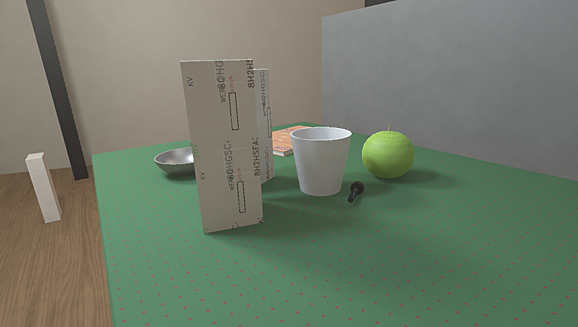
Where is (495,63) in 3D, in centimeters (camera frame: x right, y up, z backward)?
(40.8, 19.9, -58.9)

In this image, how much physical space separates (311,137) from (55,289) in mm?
1295

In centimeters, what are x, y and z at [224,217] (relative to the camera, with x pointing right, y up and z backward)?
(-7.5, -6.3, -34.8)

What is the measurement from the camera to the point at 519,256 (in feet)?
0.948

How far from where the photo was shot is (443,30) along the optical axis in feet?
2.160

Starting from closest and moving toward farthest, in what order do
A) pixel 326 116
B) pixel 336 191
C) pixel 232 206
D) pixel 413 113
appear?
pixel 232 206
pixel 336 191
pixel 413 113
pixel 326 116

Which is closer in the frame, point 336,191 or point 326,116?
point 336,191

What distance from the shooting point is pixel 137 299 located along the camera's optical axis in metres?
0.250

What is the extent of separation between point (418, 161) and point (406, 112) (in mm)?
250

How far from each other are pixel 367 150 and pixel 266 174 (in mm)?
167

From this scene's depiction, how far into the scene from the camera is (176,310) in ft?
0.780

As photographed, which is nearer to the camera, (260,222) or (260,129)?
(260,222)

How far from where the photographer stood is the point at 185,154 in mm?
594

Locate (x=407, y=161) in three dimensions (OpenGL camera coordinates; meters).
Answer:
(0.183, 0.004, -0.458)

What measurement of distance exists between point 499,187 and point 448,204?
0.115 metres

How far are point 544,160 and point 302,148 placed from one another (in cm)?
47.9

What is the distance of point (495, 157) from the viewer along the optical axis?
62.2cm

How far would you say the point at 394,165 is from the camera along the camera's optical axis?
454mm

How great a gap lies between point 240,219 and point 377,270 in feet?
0.537

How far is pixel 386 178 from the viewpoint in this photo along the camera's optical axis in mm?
483

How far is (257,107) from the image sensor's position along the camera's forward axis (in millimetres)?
449

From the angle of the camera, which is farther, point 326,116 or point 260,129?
point 326,116

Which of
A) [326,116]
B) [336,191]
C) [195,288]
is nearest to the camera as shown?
[195,288]
